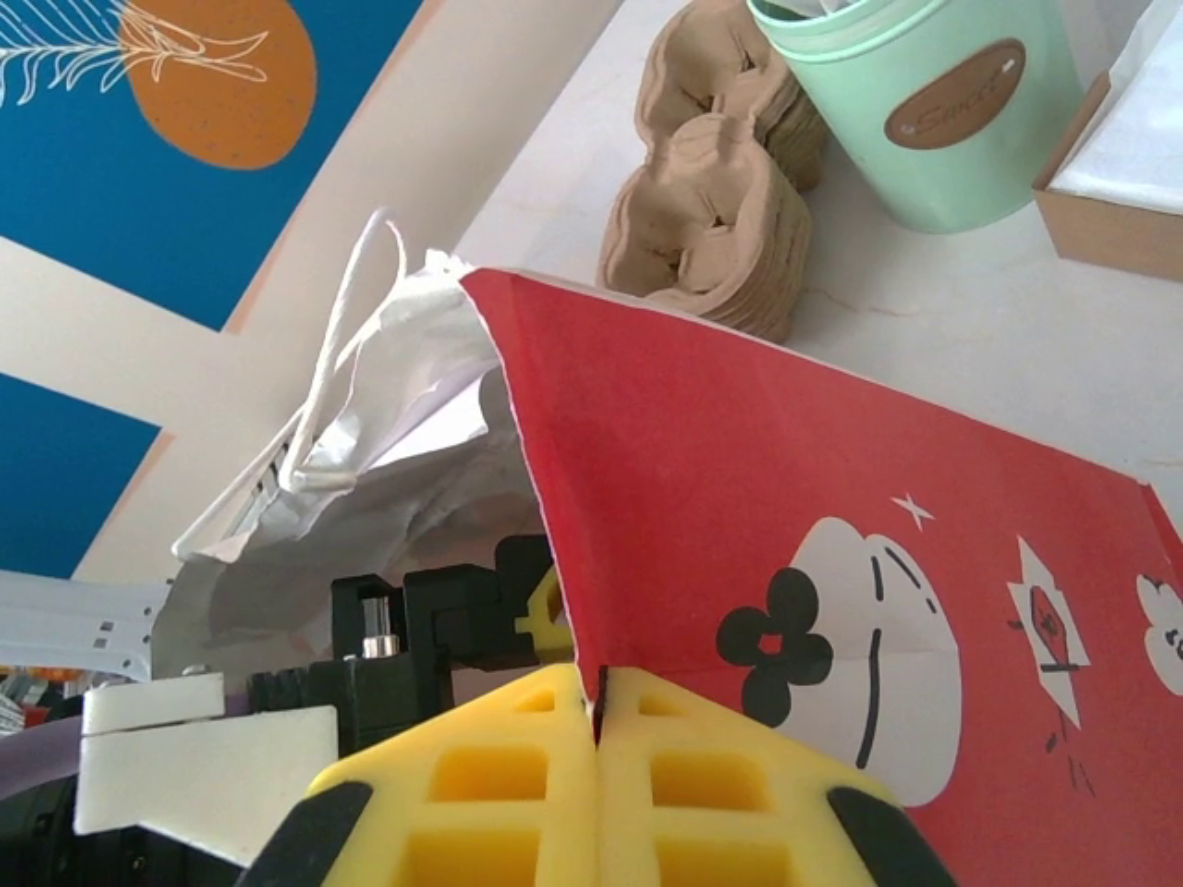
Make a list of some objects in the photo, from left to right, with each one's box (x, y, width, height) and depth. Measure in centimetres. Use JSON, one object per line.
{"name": "mint green bucket", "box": [749, 0, 334, 233], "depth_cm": 31.2}
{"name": "brown cardboard box", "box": [1033, 74, 150, 207], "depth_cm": 31.4}

